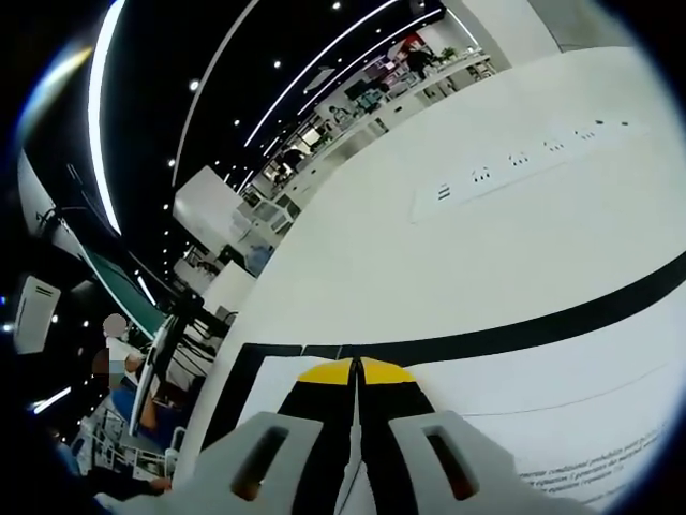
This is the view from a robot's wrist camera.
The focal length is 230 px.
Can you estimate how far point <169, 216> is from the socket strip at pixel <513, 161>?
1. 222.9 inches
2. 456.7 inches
1
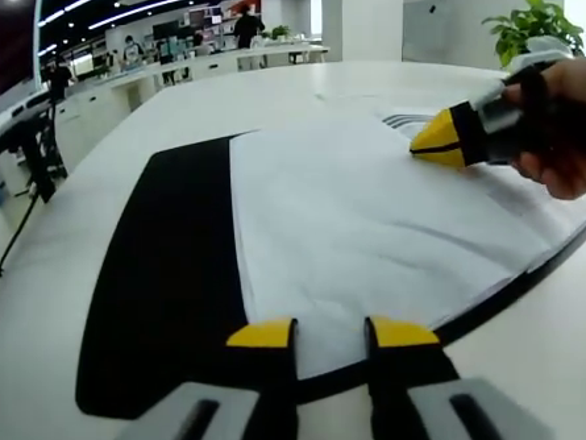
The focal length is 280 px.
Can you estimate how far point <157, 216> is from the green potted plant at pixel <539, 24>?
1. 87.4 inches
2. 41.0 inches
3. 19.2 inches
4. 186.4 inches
2
